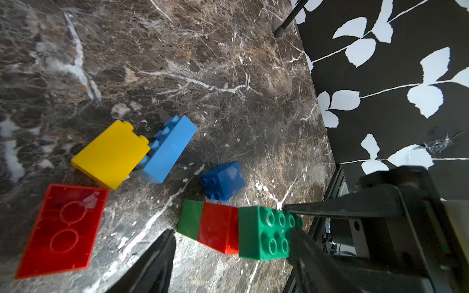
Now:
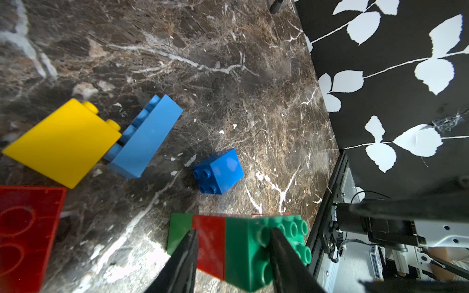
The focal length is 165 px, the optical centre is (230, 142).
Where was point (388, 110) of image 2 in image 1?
[383, 129]
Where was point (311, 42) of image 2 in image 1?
[311, 62]
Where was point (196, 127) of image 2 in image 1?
[205, 140]
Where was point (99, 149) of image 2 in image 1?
[134, 160]
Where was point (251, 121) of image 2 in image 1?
[253, 136]
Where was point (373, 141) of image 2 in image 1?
[368, 157]
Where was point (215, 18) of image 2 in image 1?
[225, 44]
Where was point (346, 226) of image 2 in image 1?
[339, 239]
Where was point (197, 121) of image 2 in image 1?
[206, 135]
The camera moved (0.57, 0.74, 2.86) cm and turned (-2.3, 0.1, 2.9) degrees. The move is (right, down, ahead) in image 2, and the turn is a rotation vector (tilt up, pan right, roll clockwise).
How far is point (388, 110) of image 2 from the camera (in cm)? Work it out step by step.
Same point in image 1: (383, 129)
Lens distortion: small
Without the rotation = (383, 129) rotated by (2.3, -0.1, -2.9) degrees = (382, 115)
Shift in x = 382 - 388 = -6 px, too small to triangulate
Depth by eye ≈ 53.2 cm
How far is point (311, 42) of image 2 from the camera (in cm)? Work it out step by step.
Same point in image 1: (311, 62)
Lens distortion: small, but non-square pixels can throw off triangulation
Depth by eye ≈ 59.4 cm
